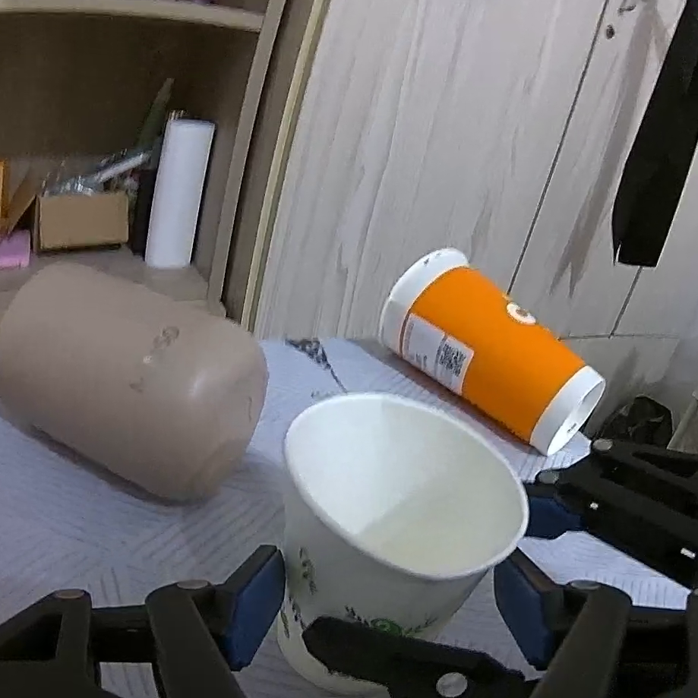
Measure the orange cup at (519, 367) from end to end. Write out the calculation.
Physical size: about 15.4 cm
Opposite edges: (398, 280), (587, 417)
Apparent size = sqrt((587 - 398)^2 + (417 - 280)^2) = 233 px
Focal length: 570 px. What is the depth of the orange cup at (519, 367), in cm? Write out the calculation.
Distance = focal length * physical size / apparent size = 570 * 15.4 / 233 = 37.7 cm
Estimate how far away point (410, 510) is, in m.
0.168
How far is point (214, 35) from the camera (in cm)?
56.2
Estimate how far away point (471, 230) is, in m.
0.701
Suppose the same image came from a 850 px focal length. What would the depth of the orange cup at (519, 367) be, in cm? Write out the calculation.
Distance = focal length * physical size / apparent size = 850 * 15.4 / 233 = 56.2 cm
